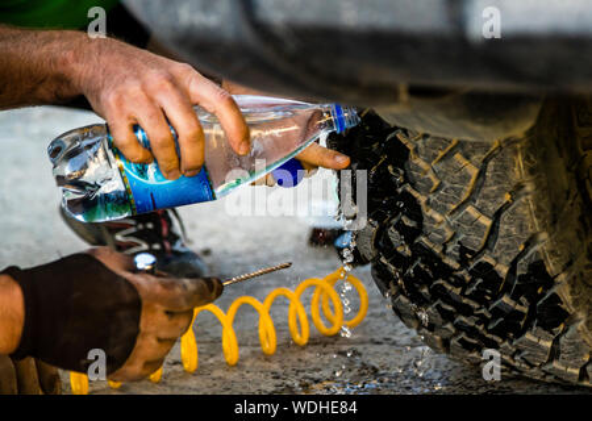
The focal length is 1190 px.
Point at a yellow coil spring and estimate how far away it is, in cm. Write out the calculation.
Pixel: (265, 322)
Edges: (70, 383), (365, 291)
Size in the image = sqrt((365 - 70)^2 + (383 - 291)^2) = 309 px
Real size: about 25.8 cm
Distance = focal length * real size / size in the image = 1190 * 25.8 / 309 = 99.4 cm
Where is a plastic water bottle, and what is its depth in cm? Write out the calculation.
Pixel: (219, 174)
Edges: (61, 187), (358, 119)
Size in the image = sqrt((358 - 61)^2 + (187 - 119)^2) = 305 px
Real size: about 23.6 cm
Distance = focal length * real size / size in the image = 1190 * 23.6 / 305 = 92.1 cm
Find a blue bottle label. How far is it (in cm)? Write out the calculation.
Pixel: (158, 184)
Edges: (120, 171), (213, 199)
Size in the image = sqrt((213 - 120)^2 + (199 - 171)^2) = 97 px
Real size: about 7.2 cm
Distance = focal length * real size / size in the image = 1190 * 7.2 / 97 = 88.3 cm
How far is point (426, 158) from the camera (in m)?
0.83
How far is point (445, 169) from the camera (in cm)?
81.9
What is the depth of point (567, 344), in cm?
82.8
